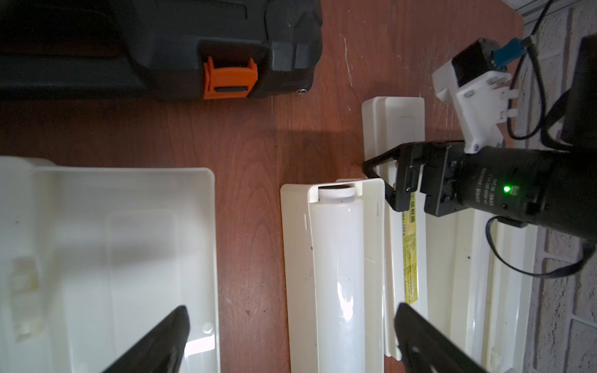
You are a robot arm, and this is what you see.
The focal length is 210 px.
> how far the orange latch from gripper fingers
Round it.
14 cm
